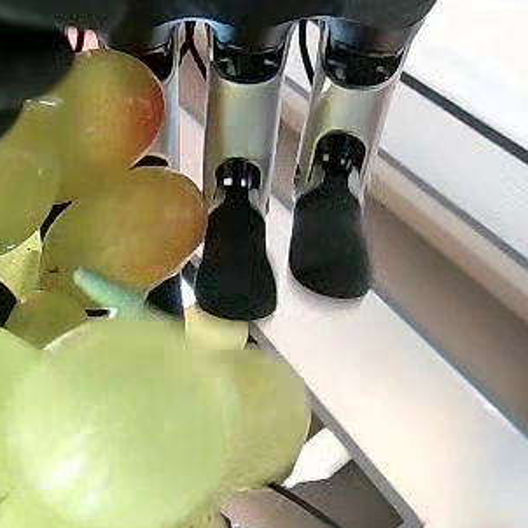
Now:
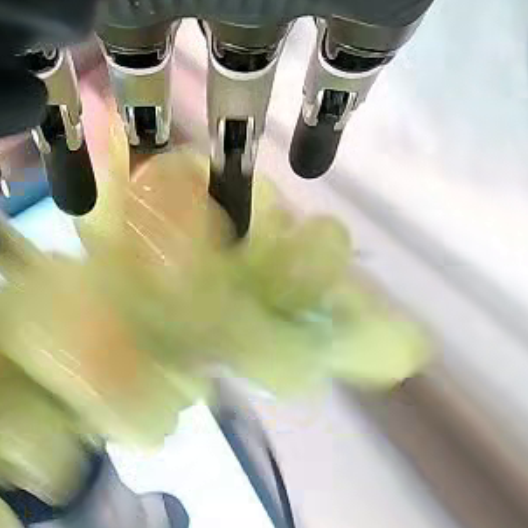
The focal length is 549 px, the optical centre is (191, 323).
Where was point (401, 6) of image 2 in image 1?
on the gripper
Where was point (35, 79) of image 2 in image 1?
on the gripper
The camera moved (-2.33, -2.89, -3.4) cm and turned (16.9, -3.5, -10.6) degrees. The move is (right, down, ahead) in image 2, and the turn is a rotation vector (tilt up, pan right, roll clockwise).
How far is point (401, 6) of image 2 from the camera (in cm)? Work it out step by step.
Same point in image 1: it moves with the camera, so can't triangulate
Depth ≈ 8.8 cm
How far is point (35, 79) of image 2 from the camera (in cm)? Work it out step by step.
Same point in image 1: it moves with the camera, so can't triangulate
Depth ≈ 6.9 cm
